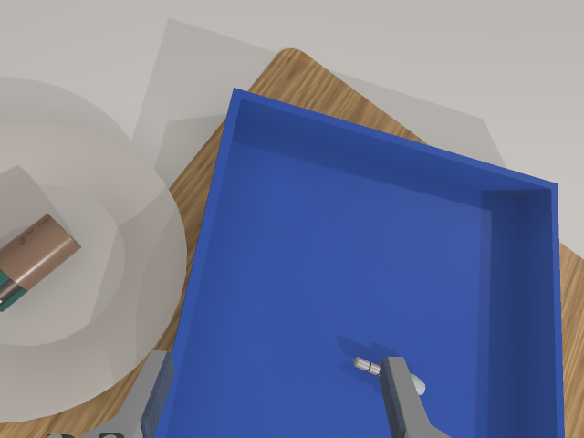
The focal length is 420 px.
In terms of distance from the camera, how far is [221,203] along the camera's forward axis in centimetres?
28.0

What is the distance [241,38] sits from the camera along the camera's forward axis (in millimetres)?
319

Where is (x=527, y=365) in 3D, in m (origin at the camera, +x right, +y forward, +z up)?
(0.170, 0.303, -0.105)

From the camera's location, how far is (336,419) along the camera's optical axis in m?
0.266

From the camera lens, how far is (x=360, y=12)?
35.7 centimetres

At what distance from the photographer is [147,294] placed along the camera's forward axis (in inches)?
9.66

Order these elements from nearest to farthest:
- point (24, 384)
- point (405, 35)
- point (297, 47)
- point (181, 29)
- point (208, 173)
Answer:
point (24, 384)
point (208, 173)
point (181, 29)
point (297, 47)
point (405, 35)

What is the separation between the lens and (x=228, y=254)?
0.896 ft

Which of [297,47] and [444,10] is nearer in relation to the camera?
[297,47]

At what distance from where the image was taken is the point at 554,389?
0.279m

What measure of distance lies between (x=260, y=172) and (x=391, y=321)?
13.7 centimetres

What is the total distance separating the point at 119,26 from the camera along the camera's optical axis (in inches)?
11.61

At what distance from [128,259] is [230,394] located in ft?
0.334

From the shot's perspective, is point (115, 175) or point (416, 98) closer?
point (115, 175)

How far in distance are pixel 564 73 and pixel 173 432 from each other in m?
0.454

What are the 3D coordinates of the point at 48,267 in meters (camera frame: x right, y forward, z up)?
(-0.131, 0.226, -0.026)

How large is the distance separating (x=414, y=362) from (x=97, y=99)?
27.8 cm
